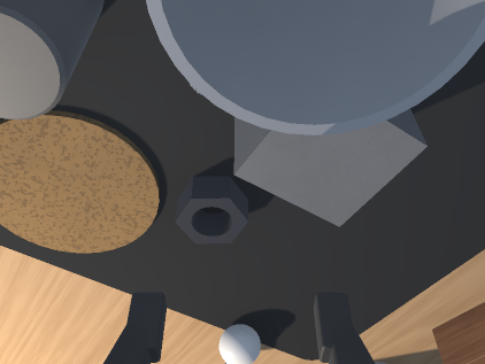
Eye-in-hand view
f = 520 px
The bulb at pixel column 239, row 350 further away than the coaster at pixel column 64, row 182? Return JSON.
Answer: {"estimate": true}
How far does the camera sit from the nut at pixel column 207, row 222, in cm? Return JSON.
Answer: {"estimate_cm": 27.7}
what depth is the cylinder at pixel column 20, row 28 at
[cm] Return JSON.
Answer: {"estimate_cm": 14.7}
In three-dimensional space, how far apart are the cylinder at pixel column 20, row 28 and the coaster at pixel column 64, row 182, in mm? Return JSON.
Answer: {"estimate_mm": 125}
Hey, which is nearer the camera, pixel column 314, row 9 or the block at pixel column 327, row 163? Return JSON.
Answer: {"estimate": "pixel column 314, row 9"}
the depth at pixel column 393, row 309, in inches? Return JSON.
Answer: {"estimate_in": 13.4}
